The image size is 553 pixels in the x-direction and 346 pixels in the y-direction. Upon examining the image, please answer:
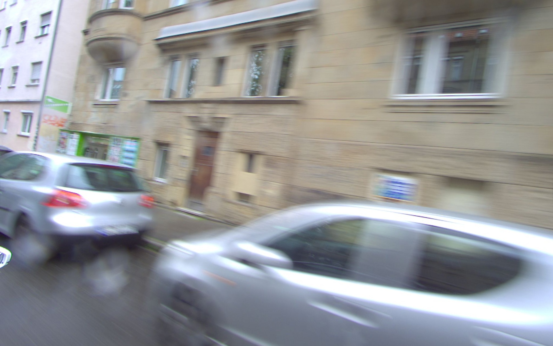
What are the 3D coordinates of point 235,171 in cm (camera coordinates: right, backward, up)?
(-117, -781, 25)

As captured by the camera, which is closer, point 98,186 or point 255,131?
point 98,186

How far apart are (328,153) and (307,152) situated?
1.78 ft

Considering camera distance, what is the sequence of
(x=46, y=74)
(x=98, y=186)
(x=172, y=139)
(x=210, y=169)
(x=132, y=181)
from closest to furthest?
(x=98, y=186)
(x=132, y=181)
(x=210, y=169)
(x=172, y=139)
(x=46, y=74)

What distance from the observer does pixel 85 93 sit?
12.6 meters

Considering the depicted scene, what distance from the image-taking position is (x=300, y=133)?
700cm

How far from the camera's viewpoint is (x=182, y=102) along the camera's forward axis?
29.7 ft

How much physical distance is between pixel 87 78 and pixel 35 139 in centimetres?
506

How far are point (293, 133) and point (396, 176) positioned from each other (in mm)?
2550

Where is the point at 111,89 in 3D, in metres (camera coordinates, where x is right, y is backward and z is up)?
(-7.01, -11.97, 3.69)

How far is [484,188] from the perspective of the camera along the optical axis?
518 centimetres

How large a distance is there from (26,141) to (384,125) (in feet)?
60.9

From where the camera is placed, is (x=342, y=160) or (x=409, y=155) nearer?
(x=409, y=155)

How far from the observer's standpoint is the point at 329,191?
642 centimetres

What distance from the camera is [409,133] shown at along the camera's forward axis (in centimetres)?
574

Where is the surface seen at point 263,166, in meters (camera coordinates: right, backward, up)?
(-0.36, -7.24, 0.36)

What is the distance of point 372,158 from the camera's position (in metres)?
6.03

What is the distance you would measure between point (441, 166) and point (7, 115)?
23796mm

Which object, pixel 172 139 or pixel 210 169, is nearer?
pixel 210 169

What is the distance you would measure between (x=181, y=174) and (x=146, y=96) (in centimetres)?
359

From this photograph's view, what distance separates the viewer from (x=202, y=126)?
853 cm

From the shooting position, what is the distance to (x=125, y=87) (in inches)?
438

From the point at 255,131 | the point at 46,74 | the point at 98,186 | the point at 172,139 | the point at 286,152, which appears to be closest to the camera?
the point at 98,186
